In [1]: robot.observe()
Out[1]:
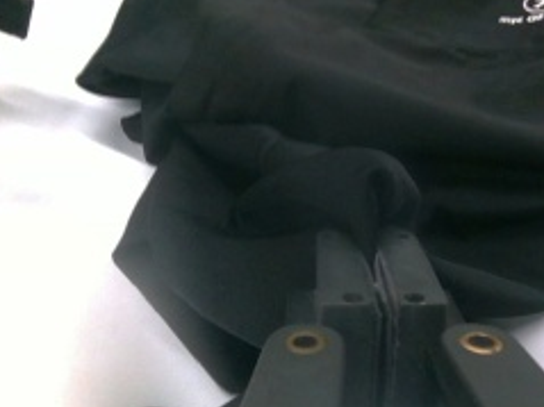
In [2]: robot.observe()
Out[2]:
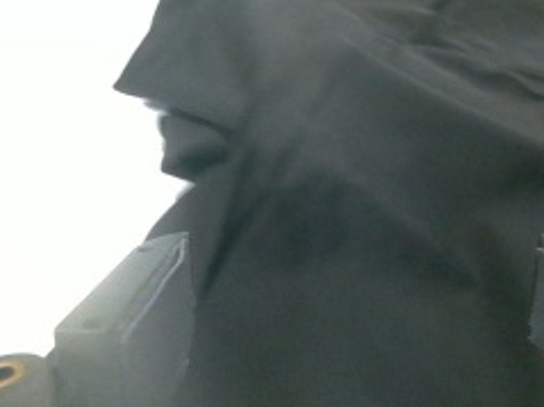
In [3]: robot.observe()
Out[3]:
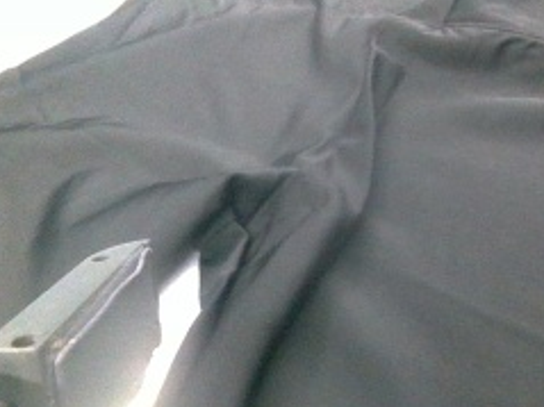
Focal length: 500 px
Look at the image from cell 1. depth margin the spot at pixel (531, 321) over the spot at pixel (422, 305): 8.2 cm
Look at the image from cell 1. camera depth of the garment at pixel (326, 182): 12.8 cm
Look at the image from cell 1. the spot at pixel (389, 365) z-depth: 7.8 cm
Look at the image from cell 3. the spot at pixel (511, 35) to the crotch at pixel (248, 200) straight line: 15.4 cm
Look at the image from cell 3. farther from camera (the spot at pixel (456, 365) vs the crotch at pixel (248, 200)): the crotch at pixel (248, 200)
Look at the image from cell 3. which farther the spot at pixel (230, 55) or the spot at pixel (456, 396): the spot at pixel (230, 55)
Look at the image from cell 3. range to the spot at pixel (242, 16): 29.3 cm
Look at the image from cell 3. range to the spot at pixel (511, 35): 23.0 cm
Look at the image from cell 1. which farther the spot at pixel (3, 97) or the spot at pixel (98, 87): the spot at pixel (3, 97)
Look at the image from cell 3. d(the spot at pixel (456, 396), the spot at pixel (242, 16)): 23.7 cm
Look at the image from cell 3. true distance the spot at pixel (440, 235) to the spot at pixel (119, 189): 13.3 cm
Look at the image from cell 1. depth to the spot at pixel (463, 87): 21.4 cm
